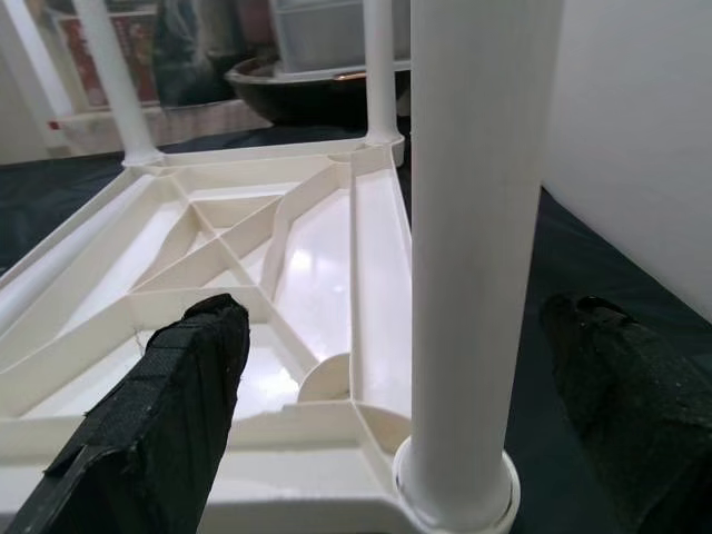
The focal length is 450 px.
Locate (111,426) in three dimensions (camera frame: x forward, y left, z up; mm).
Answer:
(61, 33, -22)

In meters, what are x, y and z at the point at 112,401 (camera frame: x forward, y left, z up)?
(0.066, 0.035, -0.020)

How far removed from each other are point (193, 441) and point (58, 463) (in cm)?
2.0

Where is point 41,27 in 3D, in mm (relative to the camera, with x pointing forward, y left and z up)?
(977, 670, 507)

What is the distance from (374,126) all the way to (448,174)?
0.486 m

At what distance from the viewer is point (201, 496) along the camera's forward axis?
78mm

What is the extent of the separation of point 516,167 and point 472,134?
0.55 inches

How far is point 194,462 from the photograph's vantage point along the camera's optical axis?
74 millimetres

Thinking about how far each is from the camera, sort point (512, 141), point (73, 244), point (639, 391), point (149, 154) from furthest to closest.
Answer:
point (149, 154)
point (73, 244)
point (512, 141)
point (639, 391)

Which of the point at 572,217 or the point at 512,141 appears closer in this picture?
the point at 512,141

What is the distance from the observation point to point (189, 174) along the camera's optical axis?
0.509 metres

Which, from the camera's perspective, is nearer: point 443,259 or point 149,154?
point 443,259

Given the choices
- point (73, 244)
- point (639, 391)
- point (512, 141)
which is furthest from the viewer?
point (73, 244)

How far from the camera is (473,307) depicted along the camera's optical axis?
0.111 meters

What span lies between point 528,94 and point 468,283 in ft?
0.143

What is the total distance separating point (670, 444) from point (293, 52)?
77.1 cm

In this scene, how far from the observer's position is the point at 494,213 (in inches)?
3.94

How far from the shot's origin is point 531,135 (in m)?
0.100

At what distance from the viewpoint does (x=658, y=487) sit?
0.214 feet

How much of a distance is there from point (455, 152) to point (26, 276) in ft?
1.158

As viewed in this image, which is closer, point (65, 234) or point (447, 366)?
point (447, 366)

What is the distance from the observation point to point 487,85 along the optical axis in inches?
3.59

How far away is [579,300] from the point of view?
90 millimetres
